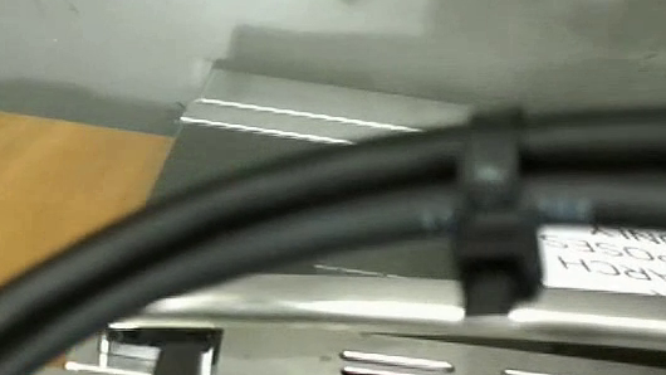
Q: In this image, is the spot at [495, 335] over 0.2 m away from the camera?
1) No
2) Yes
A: 2) Yes
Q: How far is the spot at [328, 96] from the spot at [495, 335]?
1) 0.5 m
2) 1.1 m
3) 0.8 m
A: 3) 0.8 m
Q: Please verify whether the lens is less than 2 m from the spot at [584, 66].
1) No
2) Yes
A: 2) Yes
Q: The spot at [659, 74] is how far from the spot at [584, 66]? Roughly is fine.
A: 0.1 m.
